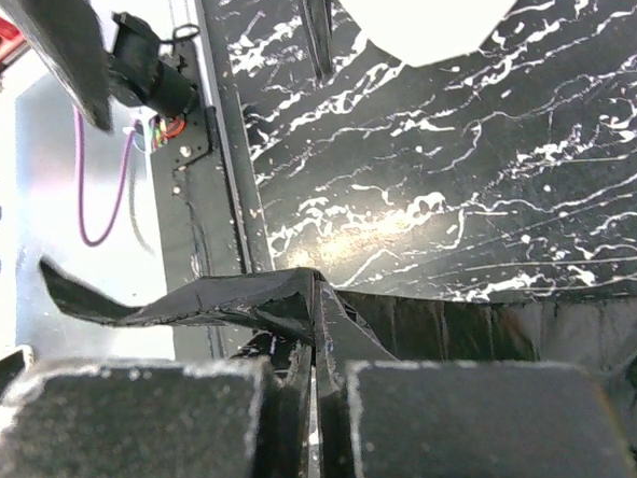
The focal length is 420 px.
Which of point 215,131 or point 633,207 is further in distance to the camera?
point 215,131

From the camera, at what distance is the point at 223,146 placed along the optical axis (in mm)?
558

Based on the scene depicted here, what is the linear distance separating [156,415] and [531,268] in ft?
1.273

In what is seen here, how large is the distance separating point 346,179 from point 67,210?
0.495 metres

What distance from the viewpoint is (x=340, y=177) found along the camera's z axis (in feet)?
1.540

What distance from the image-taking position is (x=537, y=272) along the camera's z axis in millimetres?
363

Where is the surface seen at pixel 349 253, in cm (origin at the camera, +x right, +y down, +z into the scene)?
(3.3, 1.5, 44.7)

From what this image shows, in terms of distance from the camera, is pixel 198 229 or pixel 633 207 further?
pixel 198 229

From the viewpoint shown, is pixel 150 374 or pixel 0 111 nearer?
pixel 150 374

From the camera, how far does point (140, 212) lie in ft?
1.979

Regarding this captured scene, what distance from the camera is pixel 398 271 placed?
1.376ft

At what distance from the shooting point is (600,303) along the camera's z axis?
0.337 m

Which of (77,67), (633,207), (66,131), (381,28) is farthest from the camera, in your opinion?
(66,131)

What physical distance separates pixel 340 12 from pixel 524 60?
230 millimetres

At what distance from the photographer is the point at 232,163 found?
547 millimetres

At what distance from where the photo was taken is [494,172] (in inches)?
15.55

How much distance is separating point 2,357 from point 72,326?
0.158 meters

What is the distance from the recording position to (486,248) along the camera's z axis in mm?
385

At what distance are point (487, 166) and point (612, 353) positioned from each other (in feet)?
0.619

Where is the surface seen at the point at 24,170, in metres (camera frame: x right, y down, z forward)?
(-0.542, -0.126, 0.771)

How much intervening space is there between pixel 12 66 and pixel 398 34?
862mm

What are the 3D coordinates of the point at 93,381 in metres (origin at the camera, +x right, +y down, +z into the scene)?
(-0.018, 0.012, 0.034)

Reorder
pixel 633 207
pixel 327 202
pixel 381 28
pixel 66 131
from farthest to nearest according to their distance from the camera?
1. pixel 66 131
2. pixel 327 202
3. pixel 381 28
4. pixel 633 207
